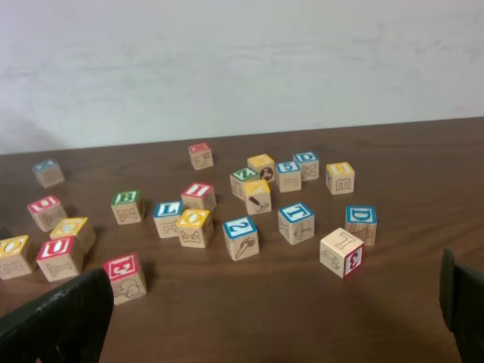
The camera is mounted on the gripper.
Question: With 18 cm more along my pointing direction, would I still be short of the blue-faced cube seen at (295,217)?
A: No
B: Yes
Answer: B

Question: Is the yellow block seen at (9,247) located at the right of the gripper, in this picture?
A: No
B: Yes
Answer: A

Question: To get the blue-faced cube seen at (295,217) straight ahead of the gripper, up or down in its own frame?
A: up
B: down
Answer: B

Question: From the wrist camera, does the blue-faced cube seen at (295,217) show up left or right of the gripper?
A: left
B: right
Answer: B

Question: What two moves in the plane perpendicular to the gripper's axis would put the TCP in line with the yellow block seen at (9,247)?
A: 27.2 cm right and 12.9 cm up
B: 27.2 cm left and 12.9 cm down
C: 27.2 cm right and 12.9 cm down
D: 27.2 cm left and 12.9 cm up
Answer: B

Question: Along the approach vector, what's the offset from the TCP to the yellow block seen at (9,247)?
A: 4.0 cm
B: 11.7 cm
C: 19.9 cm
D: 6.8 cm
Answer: C

